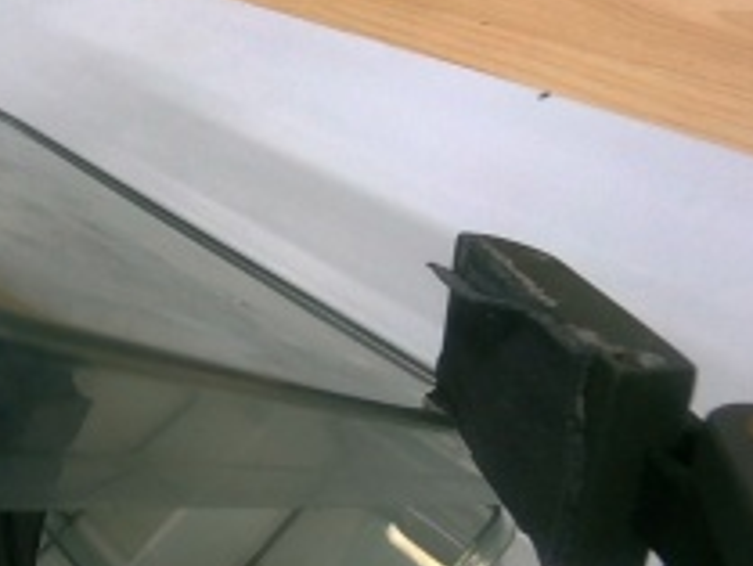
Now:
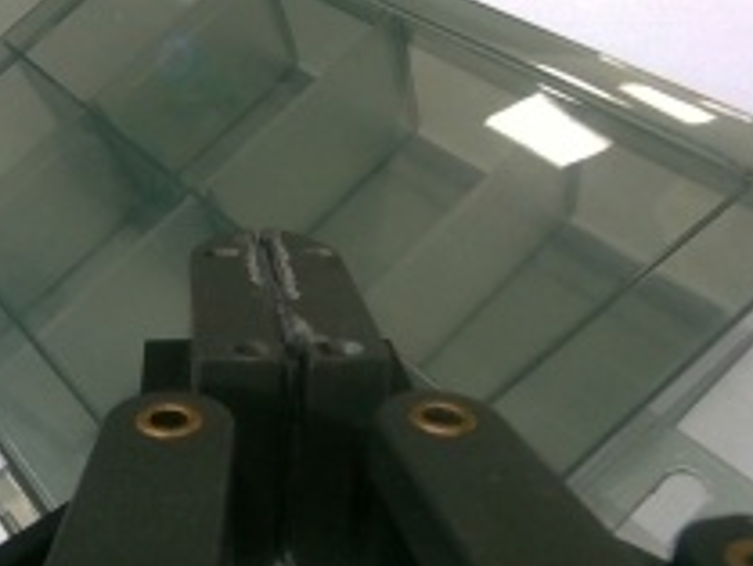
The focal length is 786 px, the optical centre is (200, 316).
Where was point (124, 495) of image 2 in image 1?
on the gripper
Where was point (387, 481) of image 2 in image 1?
on the gripper
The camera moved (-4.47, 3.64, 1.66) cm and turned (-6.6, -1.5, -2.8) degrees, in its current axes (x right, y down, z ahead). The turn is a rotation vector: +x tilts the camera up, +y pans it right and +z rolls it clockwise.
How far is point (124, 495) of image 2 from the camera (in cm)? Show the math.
Same point in image 1: it moves with the camera, so can't triangulate
Depth: about 6.5 cm
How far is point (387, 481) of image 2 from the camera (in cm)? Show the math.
Same point in image 1: it moves with the camera, so can't triangulate
Depth: about 7.3 cm
